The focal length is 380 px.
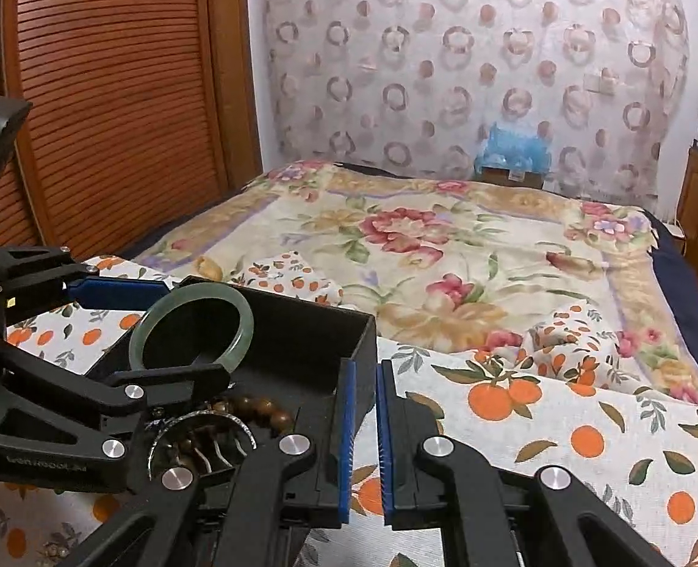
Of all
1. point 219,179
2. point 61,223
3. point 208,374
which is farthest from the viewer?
point 219,179

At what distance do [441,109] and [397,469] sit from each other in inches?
78.34

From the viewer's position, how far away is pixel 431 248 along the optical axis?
928mm

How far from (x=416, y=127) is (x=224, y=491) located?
6.682 ft

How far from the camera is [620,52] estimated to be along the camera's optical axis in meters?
1.178

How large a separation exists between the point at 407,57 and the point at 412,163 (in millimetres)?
595

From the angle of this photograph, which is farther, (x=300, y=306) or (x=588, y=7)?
(x=588, y=7)

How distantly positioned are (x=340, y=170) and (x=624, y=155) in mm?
1407

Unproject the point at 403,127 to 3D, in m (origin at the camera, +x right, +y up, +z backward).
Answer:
(0.288, 0.841, -1.892)

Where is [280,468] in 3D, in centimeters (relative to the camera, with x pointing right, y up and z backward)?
(-1.4, -3.8, -7.1)

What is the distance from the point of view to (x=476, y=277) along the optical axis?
806 millimetres

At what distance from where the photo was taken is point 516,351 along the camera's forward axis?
1.874 ft

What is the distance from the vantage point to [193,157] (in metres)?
1.145

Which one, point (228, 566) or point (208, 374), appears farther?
point (208, 374)

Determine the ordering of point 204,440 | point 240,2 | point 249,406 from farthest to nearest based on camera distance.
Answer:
point 240,2 > point 249,406 > point 204,440

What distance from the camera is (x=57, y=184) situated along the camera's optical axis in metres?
0.704

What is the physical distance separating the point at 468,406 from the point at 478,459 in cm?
13.5

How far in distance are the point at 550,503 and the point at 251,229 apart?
3.347ft

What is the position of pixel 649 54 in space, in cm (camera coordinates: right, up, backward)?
(141.5, 109.2, -109.7)

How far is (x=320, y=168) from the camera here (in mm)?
1382

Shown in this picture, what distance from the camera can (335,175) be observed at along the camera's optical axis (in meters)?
1.352

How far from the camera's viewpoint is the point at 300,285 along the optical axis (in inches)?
29.97

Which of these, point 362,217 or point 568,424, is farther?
point 362,217
